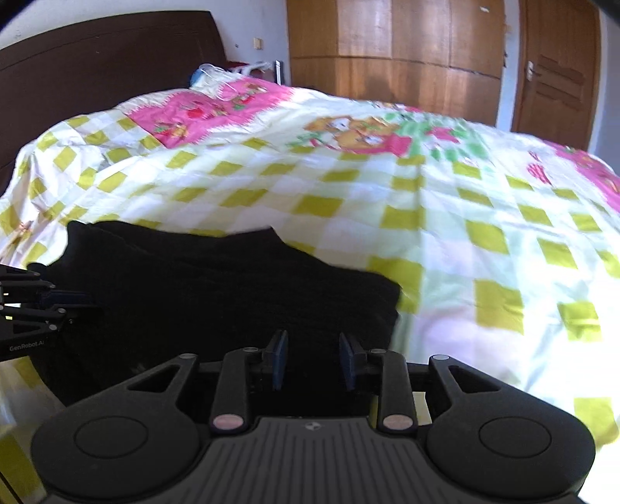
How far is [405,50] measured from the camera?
5.311 ft

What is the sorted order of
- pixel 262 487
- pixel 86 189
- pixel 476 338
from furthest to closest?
pixel 86 189
pixel 476 338
pixel 262 487

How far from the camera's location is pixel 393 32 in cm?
155.6

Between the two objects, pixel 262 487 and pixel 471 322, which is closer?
pixel 262 487

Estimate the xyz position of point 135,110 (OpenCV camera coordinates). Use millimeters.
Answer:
(-536, -476, 660)

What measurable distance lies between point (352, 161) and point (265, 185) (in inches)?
7.09

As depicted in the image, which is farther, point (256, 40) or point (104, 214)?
point (256, 40)

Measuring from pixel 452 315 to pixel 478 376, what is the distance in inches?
6.75

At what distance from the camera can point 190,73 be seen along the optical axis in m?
1.056

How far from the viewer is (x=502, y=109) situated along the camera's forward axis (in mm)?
1764

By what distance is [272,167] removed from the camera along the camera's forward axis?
19.34 inches

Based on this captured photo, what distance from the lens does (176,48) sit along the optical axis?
3.070ft

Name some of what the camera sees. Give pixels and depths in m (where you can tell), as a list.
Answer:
- checked quilt [388,202]: 0.373 m
- black pants [217,287]

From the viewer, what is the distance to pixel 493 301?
0.765ft

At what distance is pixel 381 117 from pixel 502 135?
420 millimetres

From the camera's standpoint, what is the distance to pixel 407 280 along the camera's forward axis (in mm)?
255

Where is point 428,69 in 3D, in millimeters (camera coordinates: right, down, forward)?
(869, -1477, 1649)
